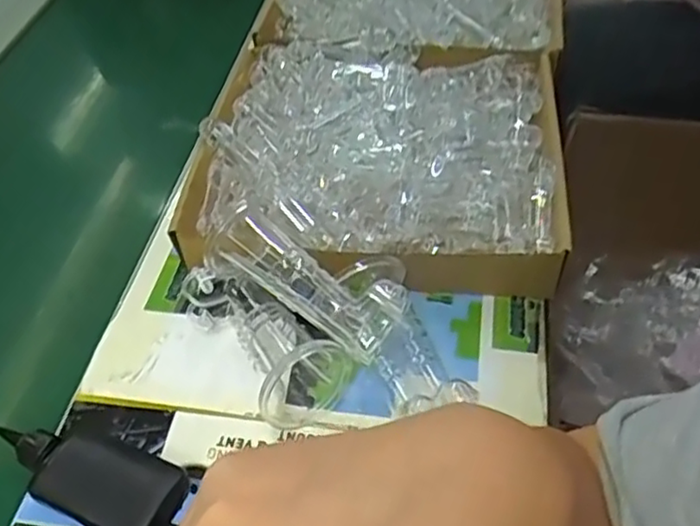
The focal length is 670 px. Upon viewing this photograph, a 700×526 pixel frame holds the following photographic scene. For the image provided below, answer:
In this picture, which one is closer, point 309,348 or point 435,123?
point 309,348

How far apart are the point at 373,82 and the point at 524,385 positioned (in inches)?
11.36

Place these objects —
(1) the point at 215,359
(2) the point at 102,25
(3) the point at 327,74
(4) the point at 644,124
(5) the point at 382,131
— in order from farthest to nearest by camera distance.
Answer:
(2) the point at 102,25 → (4) the point at 644,124 → (3) the point at 327,74 → (5) the point at 382,131 → (1) the point at 215,359

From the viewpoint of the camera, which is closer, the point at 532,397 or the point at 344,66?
the point at 532,397

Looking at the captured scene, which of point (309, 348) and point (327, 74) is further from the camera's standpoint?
point (327, 74)

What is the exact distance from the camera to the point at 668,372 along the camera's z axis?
2.514 ft

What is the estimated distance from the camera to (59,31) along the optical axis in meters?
0.986

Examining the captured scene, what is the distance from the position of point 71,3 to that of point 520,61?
706 mm

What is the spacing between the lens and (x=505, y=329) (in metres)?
0.507

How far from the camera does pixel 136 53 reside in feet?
3.827

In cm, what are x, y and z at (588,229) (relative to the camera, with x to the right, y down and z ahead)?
(33.9, -4.7, 95.1)

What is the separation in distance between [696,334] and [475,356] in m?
0.382

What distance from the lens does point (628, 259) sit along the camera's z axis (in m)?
0.971

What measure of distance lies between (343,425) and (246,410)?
2.72 inches

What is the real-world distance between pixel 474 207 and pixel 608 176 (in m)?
0.429

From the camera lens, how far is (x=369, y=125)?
21.84 inches

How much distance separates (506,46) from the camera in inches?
26.54

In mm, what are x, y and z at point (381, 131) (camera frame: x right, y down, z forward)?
(26, -108, 553)

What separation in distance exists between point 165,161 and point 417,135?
0.778m

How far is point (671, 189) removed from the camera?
0.846 meters

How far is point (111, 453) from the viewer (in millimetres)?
450

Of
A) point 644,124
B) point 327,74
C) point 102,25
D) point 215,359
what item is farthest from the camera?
point 102,25

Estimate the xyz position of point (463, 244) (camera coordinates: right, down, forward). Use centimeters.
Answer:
(8.6, -1.4, 50.9)
